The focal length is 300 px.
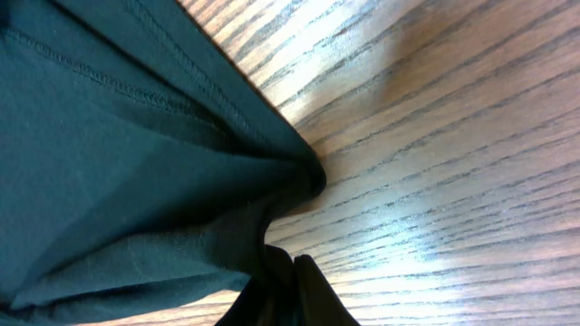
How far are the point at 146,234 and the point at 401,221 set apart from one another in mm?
138

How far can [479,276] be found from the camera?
126 millimetres

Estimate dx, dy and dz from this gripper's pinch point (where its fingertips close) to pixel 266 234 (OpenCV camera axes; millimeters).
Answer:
(-10, 3, 58)

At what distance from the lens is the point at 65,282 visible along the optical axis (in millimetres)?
209

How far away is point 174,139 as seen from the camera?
13.3 centimetres

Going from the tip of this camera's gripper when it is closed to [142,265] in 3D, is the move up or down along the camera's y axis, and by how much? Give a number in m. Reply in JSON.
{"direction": "down", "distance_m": 0.026}

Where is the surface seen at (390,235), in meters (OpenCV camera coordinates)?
(0.046, 0.033, 0.131)

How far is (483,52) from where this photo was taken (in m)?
0.093

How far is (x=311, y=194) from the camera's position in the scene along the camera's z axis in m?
0.131

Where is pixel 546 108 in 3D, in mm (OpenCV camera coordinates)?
(83, -17, 94)

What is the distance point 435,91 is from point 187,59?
3.79 inches

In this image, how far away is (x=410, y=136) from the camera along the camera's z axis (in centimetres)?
11.0

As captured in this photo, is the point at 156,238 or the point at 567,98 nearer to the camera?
the point at 567,98

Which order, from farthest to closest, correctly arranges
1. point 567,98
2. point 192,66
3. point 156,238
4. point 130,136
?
point 156,238, point 130,136, point 192,66, point 567,98

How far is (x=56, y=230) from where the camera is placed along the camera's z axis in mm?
200

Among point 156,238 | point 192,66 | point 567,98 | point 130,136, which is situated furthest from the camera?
point 156,238

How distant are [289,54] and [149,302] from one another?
18.1 centimetres

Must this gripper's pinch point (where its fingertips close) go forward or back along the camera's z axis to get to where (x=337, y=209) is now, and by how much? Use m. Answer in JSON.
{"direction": "forward", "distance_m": 0.039}

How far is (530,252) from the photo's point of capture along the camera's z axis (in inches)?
4.51

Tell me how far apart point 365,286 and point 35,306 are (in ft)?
0.930

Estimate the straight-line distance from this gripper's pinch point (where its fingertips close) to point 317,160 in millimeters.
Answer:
49

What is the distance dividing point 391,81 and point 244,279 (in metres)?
0.127

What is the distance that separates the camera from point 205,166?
0.442ft

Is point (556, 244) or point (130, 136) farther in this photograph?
point (130, 136)

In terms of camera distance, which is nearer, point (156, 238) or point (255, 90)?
point (255, 90)

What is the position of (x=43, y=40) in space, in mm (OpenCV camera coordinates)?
(-112, -56, 134)

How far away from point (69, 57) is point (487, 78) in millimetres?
170
